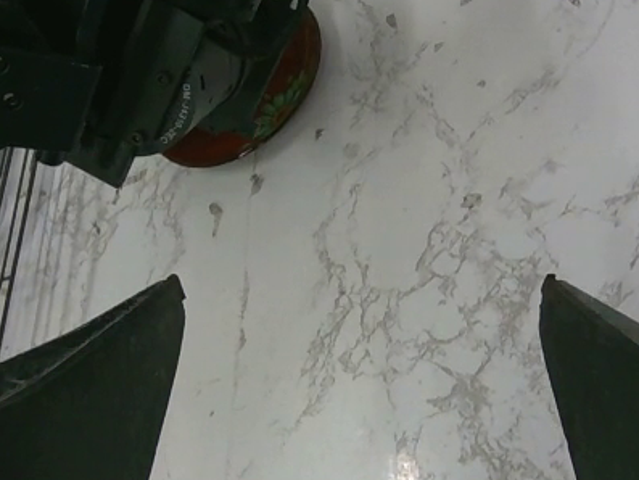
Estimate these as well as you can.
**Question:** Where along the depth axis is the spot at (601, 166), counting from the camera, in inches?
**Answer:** 13.4 inches from the camera.

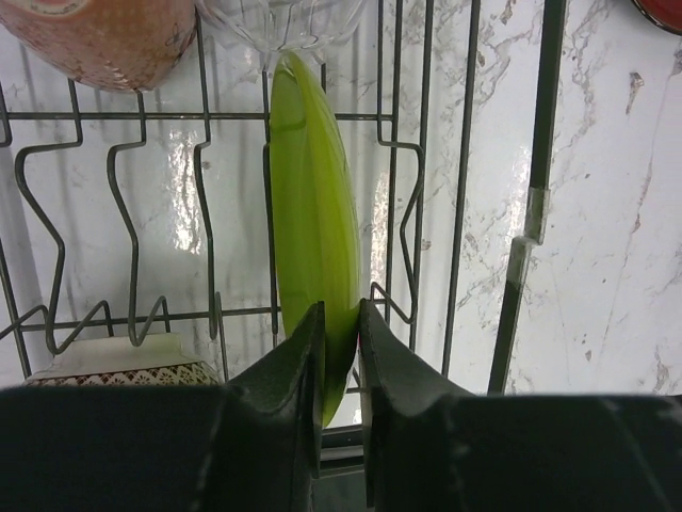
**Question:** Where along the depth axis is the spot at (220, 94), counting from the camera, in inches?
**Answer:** 9.0 inches from the camera.

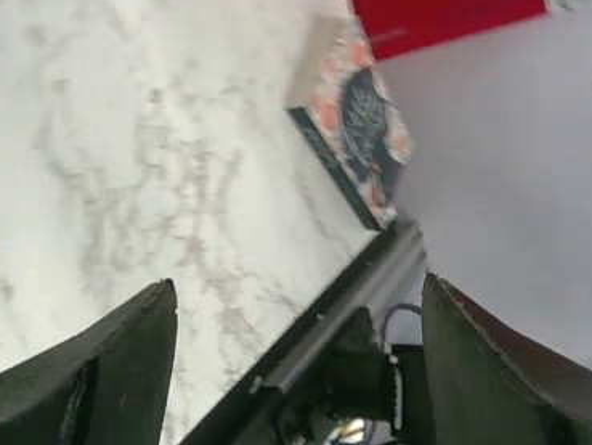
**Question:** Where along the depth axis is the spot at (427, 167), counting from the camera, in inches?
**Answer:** 31.7 inches from the camera.

